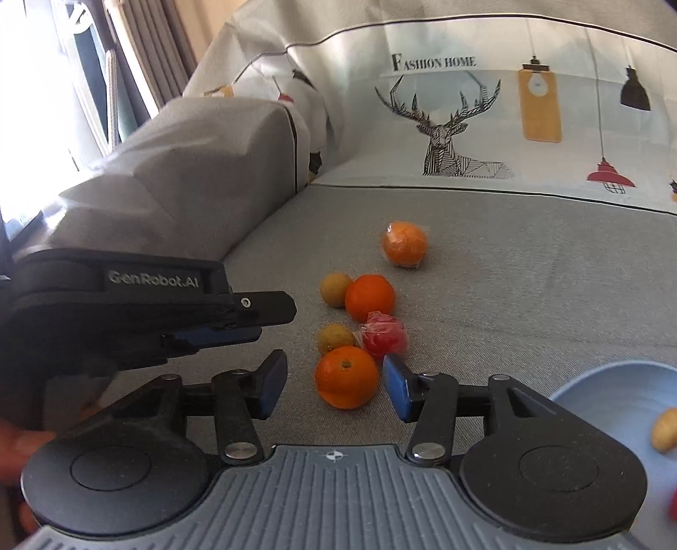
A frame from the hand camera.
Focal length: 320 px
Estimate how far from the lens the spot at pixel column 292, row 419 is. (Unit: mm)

~188 mm

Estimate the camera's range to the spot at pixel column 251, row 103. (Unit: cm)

~33.8 cm

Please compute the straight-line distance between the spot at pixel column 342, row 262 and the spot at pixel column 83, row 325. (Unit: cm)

~24.1 cm

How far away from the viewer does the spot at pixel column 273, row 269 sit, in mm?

~309 mm

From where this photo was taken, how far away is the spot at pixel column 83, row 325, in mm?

~75 mm

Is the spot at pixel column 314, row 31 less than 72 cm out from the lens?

yes

